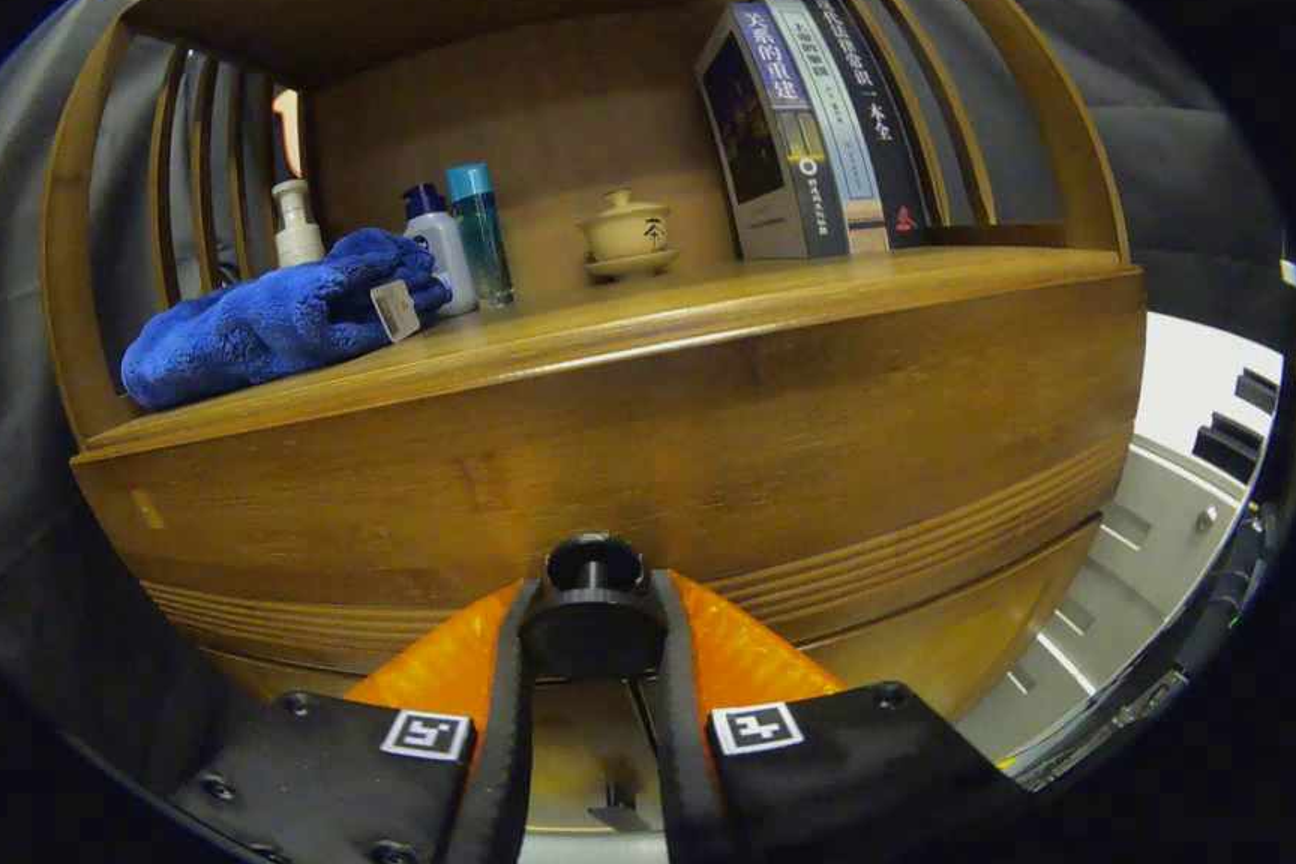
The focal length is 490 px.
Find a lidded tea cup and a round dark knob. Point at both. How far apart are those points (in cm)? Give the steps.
Lidded tea cup: at (629, 233), depth ≈ 40.7 cm
Round dark knob: at (593, 614), depth ≈ 10.7 cm
Gap across the image ≈ 22.3 cm
Depth gap = 40.7 - 10.7 = 30.0 cm
Total distance = √(gap across the image² + depth gap²) = √(22.3² + 30.0²) = 37.4 cm
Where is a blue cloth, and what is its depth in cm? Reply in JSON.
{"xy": [278, 320], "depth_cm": 18.4}
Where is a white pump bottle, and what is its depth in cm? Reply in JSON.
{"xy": [296, 225], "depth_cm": 38.3}
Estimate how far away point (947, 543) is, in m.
0.149
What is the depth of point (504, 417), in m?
0.139
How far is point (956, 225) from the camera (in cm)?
25.8
